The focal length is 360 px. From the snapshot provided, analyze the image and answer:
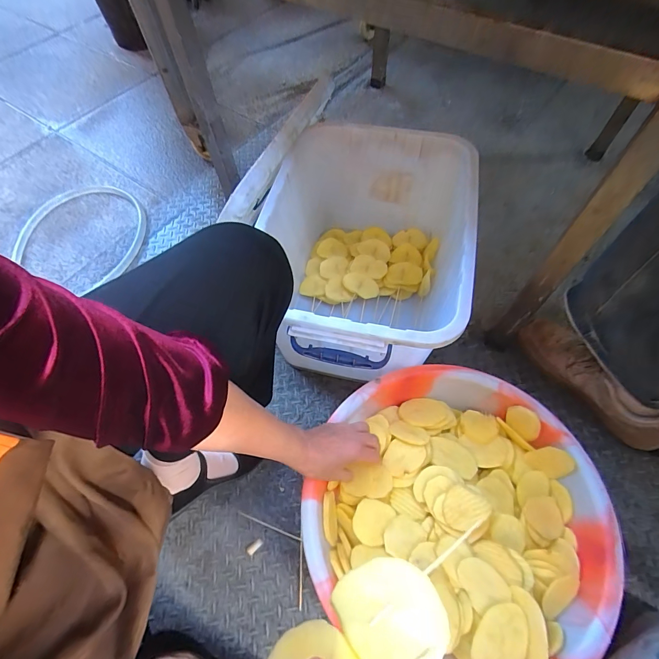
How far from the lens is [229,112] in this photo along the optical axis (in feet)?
3.697

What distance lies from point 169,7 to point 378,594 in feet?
2.728

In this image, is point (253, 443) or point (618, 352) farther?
point (618, 352)

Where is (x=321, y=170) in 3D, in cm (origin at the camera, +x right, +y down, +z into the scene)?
(-1.6, -33.1, 74.8)

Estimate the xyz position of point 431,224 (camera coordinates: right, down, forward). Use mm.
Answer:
(225, -232, 792)

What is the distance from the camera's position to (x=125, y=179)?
3.305ft

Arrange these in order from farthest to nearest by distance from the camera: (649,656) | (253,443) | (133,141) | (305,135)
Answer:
(133,141) > (305,135) > (649,656) > (253,443)

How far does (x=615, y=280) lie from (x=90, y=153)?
1.344m

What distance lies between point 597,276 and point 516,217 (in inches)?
14.69

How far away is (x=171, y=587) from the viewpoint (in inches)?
22.07

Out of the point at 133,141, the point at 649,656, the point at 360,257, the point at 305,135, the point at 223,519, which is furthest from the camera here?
the point at 133,141

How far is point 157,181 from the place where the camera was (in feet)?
3.308

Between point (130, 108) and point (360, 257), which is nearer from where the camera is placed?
point (360, 257)

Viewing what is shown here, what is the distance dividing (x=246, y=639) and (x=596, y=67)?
31.57 inches

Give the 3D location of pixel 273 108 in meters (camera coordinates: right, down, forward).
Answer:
(-0.179, -0.703, 1.141)

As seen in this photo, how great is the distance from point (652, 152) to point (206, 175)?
3.209 feet

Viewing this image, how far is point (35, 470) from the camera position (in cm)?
24.6

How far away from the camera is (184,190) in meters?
0.994

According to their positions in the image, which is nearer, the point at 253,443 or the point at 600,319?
the point at 253,443

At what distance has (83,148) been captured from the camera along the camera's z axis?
108.6cm

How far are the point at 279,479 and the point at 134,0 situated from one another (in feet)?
3.184

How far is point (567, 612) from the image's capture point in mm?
455

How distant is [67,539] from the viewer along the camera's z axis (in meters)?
0.292
